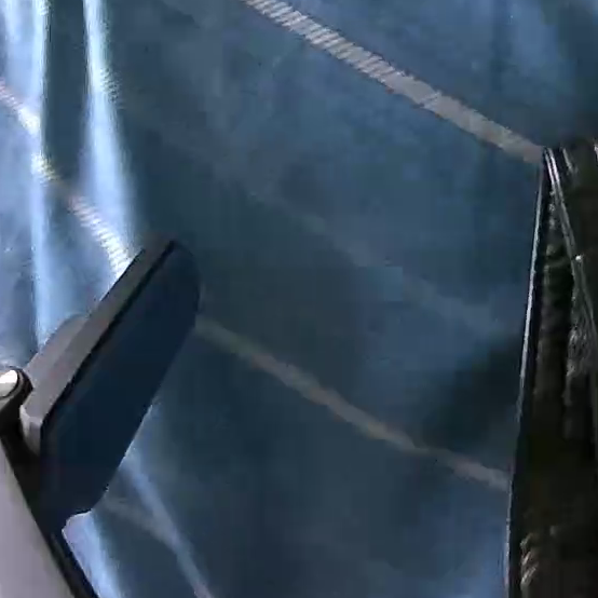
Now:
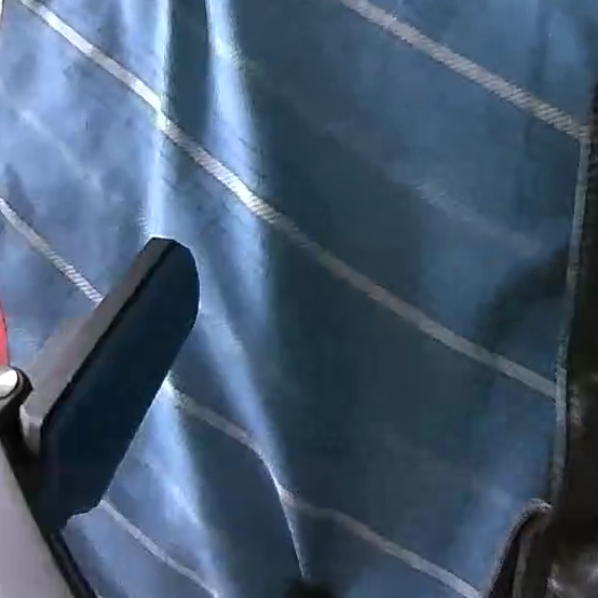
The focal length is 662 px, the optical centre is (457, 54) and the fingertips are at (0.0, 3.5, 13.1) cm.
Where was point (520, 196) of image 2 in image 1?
[470, 256]
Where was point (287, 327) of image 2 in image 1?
[182, 421]
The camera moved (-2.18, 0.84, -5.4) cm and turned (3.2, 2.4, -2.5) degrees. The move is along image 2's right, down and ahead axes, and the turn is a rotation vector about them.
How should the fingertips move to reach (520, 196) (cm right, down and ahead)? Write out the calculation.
Match in image 1: (470, 256)
Lens distortion: small
Without the rotation = (470, 256) rotated by (-3.2, -2.4, 2.5) degrees = (432, 297)
Disparity in y = 297 − 196 = 101 px
Pixels from centre = 297 − 54 = 243 px
Depth = (focal length × move down − pixels from centre × move ahead) ÷ disparity = (662 × 0.84 − 243 × (-5.4)) ÷ 101 = (556.08 − (-1312.2)) ÷ 101 = 1868.28 ÷ 101 = 18.5 cm
Right of the camera = (x − centre x) × depth ÷ focal length = (520 − 457) × 18.5 ÷ 662 = 1.8 cm
Down from the camera = (y − centre y) × depth ÷ focal length = (196 − 54) × 18.5 ÷ 662 = 4.0 cm
Offset = (right, down, depth) − fingertips = (1.8, 4.0, 18.5) − (0.0, 3.5, 13.1) = (1.8, 0.5, 5.4) cm
Would the fingertips close on that exact spot? no
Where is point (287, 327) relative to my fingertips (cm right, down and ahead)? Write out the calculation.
Match in image 1: (182, 421)
Lens distortion: too large to triangulate
Depth ≈ 17.8 cm
Right of the camera ≈ -5.0 cm
Down from the camera ≈ 8.0 cm
Offset = (right, down, depth) − fingertips = (-5.0, 8.0, 17.8) − (0.0, 3.5, 13.1) = (-5.0, 4.5, 4.7) cm
Would the fingertips close on that exact spot? no
